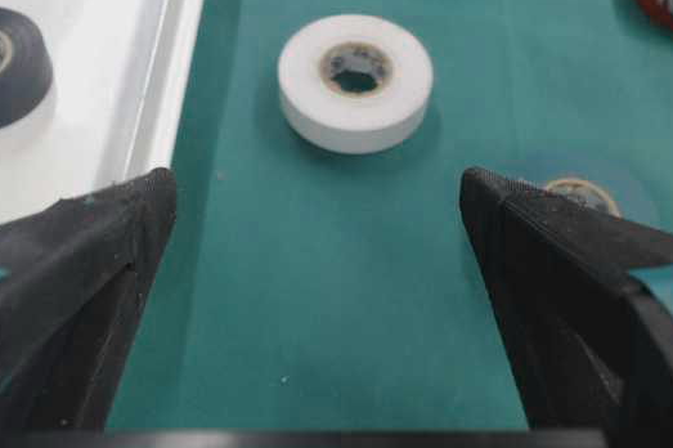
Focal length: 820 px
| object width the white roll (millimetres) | 73 |
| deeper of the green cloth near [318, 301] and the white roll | white roll |
